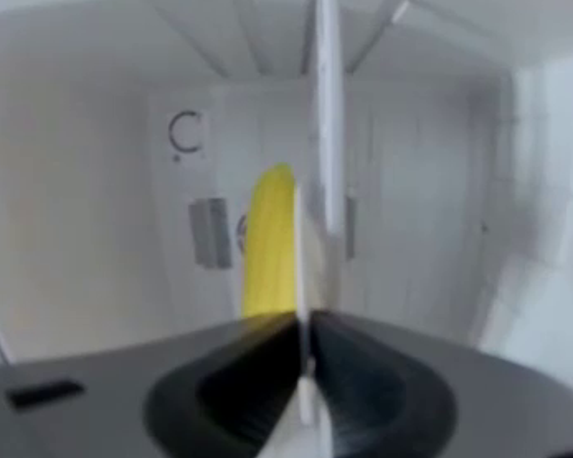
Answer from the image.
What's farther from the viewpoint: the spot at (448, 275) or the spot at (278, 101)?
spot at (448, 275)
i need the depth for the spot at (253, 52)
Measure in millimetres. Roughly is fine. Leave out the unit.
156
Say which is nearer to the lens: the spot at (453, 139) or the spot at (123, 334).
spot at (123, 334)
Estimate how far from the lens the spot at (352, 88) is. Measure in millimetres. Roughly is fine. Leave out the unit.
228
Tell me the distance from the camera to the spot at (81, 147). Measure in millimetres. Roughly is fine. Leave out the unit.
159
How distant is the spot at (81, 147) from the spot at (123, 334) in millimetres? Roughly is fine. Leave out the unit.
165
